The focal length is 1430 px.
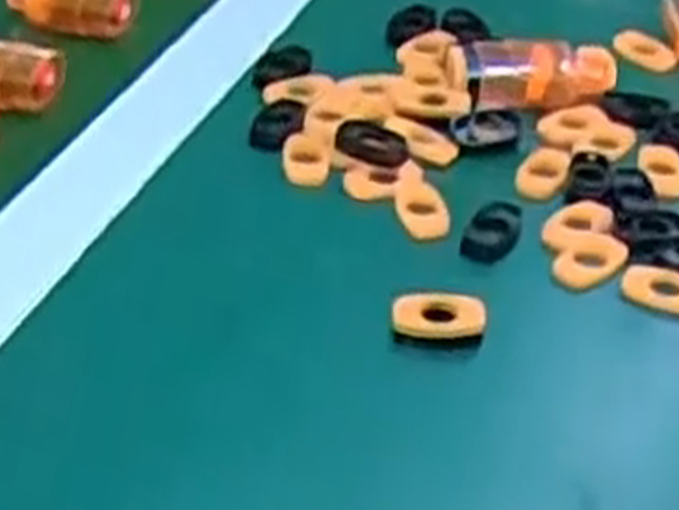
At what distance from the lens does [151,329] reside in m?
0.51

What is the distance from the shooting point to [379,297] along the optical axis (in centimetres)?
52.7

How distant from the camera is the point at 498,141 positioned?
0.61 m

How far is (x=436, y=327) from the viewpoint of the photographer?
1.648ft

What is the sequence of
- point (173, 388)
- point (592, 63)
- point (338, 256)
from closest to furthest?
point (173, 388)
point (338, 256)
point (592, 63)

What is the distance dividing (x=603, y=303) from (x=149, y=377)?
6.55 inches

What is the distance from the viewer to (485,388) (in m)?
0.50

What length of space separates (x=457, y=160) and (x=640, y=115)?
3.86 inches

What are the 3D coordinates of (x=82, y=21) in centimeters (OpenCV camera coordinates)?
(-12.4, -11.3, 69.2)

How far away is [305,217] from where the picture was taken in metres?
0.56

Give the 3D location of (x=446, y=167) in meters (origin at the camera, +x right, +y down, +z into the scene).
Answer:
(0.044, -0.036, 0.587)

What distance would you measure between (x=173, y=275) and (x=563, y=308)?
0.14 meters

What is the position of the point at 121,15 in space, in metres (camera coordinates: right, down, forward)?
(-0.104, -0.115, 0.688)

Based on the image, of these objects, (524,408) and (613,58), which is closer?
(524,408)

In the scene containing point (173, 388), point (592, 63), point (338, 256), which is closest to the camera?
point (173, 388)

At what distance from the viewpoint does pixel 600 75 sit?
0.65 metres

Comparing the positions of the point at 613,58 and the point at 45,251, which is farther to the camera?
the point at 613,58

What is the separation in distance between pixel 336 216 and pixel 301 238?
0.061 feet

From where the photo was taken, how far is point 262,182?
578 millimetres

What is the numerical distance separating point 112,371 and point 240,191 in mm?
110

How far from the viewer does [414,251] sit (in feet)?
1.80

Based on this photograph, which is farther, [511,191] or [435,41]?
[435,41]

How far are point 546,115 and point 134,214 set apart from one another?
0.634 feet
